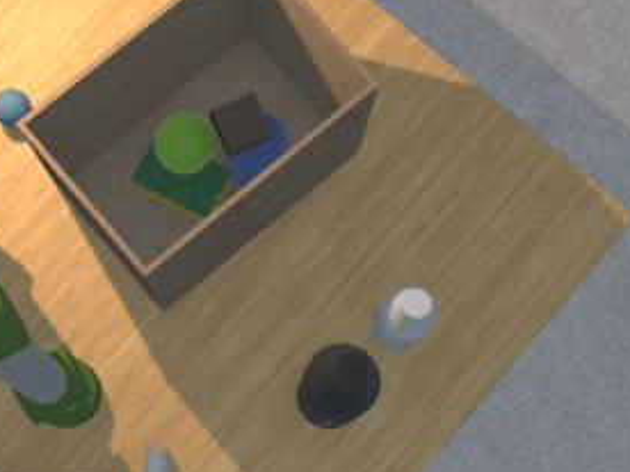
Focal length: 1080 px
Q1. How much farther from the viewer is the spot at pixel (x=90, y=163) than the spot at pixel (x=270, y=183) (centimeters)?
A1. 18.0 cm

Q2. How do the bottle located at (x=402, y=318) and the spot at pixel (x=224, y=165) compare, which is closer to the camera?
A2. The bottle located at (x=402, y=318)

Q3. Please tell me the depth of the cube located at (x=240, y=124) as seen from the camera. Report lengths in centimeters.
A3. 116.3 cm

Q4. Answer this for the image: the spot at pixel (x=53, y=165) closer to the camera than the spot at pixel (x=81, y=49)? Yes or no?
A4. Yes

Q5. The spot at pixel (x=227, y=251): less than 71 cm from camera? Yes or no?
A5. No

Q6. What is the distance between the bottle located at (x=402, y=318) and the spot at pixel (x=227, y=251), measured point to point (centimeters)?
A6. 23.0 cm

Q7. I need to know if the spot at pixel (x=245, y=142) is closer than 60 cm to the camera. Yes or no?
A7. No

